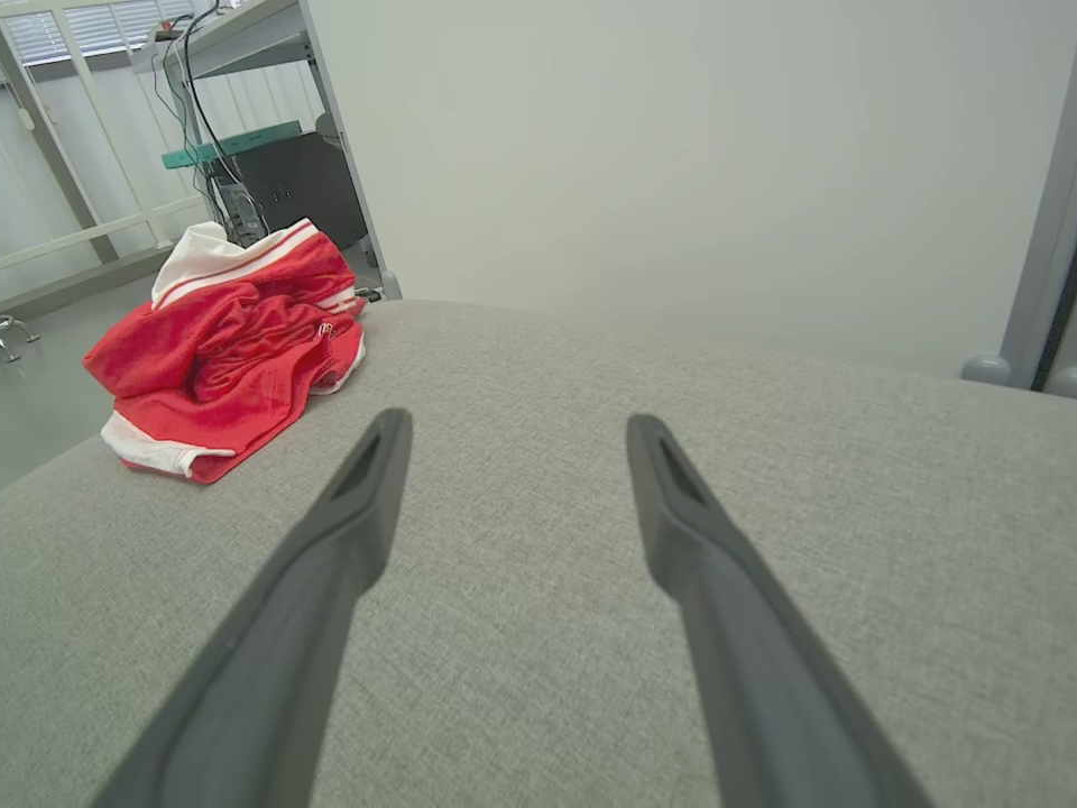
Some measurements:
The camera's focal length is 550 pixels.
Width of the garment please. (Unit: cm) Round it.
22 cm
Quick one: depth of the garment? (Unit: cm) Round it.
41 cm
